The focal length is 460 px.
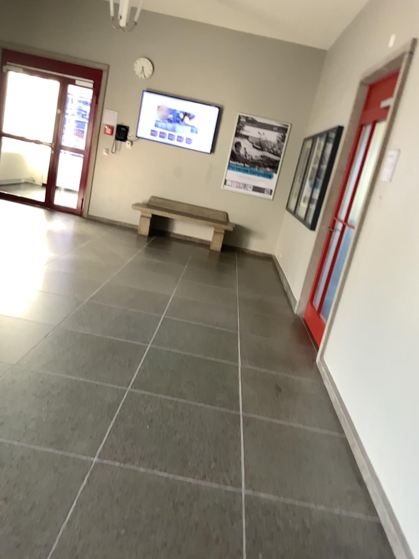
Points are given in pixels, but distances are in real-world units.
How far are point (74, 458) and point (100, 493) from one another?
0.24m

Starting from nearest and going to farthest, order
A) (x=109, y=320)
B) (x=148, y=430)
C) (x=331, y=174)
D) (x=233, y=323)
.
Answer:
(x=148, y=430), (x=109, y=320), (x=233, y=323), (x=331, y=174)

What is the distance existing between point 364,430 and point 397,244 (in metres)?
1.08

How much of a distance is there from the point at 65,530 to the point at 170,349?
1818 mm

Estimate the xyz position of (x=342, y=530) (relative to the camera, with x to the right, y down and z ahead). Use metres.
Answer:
(0.57, 1.09, 2.01)

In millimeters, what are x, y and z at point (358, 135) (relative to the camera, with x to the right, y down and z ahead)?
(1351, -1305, 4246)

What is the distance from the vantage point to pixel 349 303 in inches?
131

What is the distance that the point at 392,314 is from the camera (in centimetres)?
255

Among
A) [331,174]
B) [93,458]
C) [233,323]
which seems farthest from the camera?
[331,174]

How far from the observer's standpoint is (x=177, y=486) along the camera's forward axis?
2047 millimetres

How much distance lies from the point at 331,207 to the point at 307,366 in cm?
177

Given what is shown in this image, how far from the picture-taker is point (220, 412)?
2734 mm

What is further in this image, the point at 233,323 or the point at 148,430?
the point at 233,323

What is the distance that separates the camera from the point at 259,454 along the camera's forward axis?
2418 mm

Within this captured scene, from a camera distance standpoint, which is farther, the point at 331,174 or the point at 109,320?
the point at 331,174

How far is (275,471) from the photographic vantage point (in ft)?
7.56

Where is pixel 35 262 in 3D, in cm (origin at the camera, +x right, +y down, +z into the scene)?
(-182, -16, 482)

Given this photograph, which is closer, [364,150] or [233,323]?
[364,150]

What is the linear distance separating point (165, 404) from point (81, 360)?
26.6 inches

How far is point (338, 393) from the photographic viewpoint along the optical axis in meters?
3.14

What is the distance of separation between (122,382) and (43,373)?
1.51 feet

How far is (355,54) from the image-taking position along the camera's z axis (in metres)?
4.78

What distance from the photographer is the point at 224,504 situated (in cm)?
201
